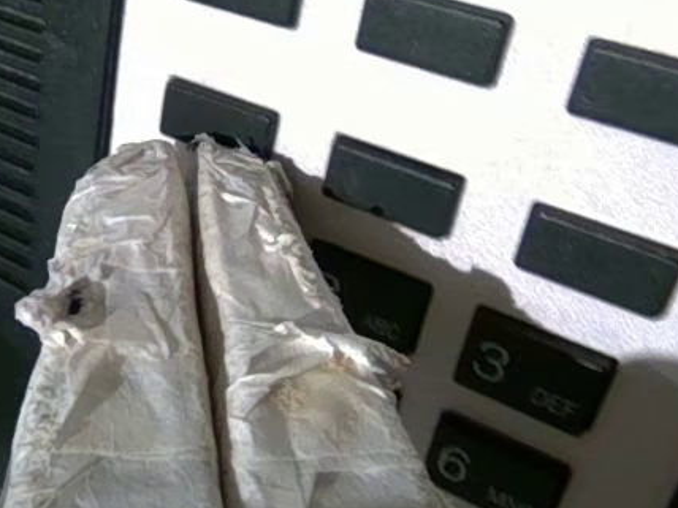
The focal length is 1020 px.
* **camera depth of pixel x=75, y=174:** 14 cm
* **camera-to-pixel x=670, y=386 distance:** 12 cm
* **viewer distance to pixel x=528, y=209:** 12 cm
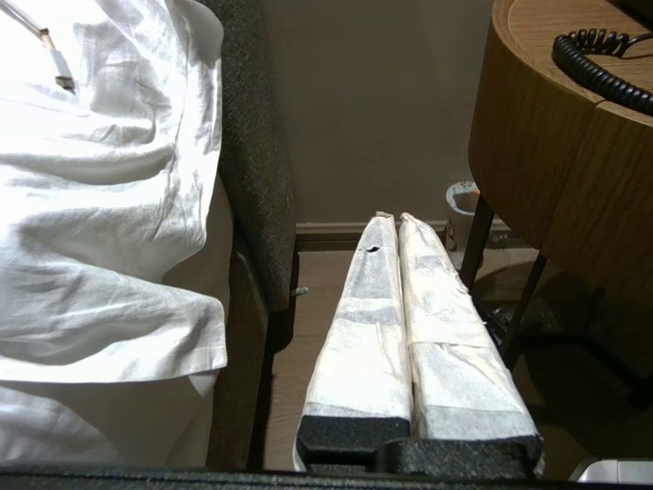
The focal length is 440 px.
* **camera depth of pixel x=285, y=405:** 79 cm
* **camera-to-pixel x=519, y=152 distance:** 37 cm
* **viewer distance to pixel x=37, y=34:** 31 cm
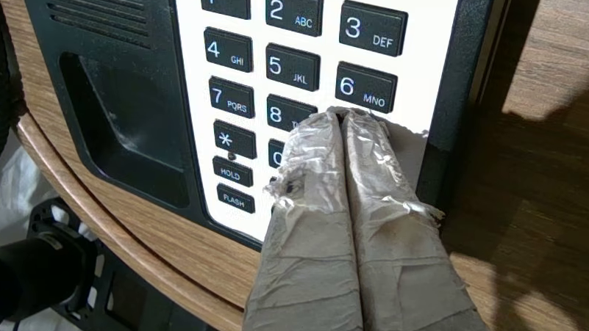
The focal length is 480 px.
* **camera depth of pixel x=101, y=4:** 15 cm
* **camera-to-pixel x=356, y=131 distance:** 12 cm
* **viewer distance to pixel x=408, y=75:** 11 cm
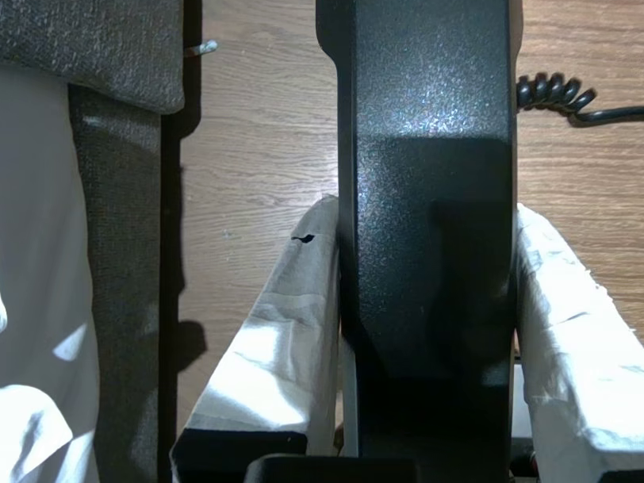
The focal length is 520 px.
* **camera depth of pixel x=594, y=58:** 26 cm
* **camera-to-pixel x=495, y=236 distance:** 8 cm
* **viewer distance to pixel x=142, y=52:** 60 cm
